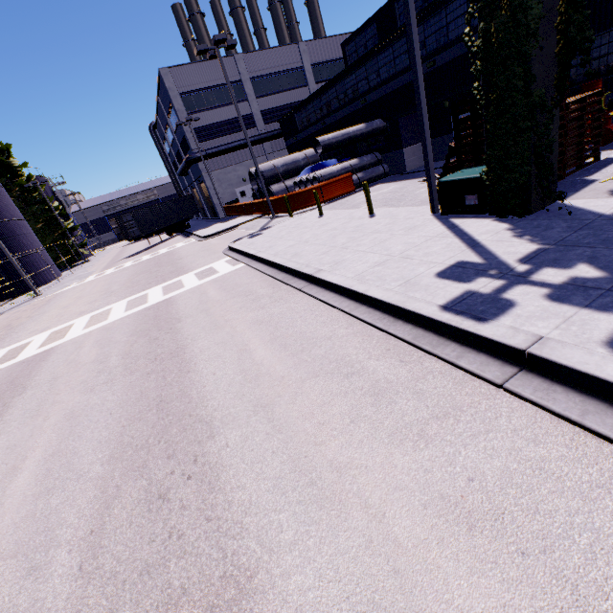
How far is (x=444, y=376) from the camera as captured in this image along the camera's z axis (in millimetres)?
3637

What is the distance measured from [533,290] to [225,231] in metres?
22.0

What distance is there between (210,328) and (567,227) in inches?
295

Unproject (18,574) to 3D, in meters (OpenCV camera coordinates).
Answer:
(-2.83, 2.63, 3.01)

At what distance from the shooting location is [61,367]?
7875mm

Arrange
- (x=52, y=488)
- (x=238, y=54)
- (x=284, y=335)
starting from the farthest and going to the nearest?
(x=238, y=54)
(x=284, y=335)
(x=52, y=488)

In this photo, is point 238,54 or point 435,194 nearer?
point 435,194

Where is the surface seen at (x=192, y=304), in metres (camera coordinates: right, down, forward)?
(-3.50, -0.07, 9.38)

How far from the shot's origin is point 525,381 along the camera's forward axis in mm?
3148

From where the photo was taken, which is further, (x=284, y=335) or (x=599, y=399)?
(x=284, y=335)

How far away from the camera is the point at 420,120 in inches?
324

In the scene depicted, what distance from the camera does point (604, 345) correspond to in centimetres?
301

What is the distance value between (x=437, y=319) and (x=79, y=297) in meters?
19.3

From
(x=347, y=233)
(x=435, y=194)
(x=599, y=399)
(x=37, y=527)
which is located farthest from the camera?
(x=347, y=233)

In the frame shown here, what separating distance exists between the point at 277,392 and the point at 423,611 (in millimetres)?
2752

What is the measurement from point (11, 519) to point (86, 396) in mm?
2562

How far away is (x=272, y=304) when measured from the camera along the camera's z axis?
24.2 feet

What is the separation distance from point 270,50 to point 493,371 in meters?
43.2

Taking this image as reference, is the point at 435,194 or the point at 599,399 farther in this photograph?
the point at 435,194

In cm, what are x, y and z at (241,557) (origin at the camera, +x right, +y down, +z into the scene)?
(-53, 208, 253)

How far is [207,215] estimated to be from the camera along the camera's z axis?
1703 inches

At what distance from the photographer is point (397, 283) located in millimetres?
5699

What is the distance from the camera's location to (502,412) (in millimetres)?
2998
